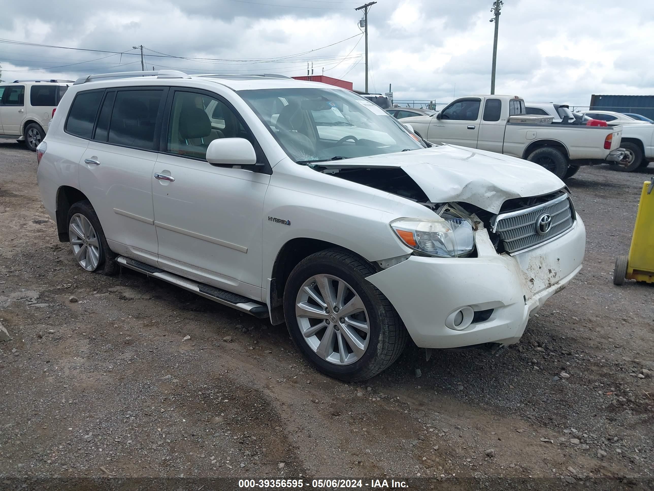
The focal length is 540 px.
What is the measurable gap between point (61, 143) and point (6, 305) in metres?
1.69

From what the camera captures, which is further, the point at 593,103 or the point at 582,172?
the point at 593,103

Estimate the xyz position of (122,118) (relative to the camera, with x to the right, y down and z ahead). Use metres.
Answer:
(-1.80, -1.12, 4.74)

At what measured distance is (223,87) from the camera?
3.95 metres

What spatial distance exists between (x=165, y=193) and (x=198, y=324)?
1069mm

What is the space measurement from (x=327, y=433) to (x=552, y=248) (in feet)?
6.11

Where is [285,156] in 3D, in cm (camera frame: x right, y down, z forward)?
(-27, -59, 357)

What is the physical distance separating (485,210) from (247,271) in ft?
5.42

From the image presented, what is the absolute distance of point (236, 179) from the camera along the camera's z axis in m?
3.73

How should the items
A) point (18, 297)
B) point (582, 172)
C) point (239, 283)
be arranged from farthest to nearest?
point (582, 172), point (18, 297), point (239, 283)

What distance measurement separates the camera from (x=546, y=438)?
289cm

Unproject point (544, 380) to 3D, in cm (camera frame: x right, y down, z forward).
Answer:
(141, 88, 349)

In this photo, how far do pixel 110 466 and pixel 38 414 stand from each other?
2.40 ft

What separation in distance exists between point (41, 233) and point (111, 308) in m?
3.15

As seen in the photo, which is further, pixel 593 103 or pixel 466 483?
pixel 593 103

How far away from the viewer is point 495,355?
3.50 m

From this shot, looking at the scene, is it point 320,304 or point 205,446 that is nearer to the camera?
point 205,446

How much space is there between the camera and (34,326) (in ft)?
13.9

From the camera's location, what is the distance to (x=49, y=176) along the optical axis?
18.0ft

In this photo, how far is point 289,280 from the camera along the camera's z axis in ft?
11.5

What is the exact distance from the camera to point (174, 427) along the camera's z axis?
2.97 metres

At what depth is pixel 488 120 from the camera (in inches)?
477

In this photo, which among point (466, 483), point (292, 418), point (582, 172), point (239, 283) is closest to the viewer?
point (466, 483)
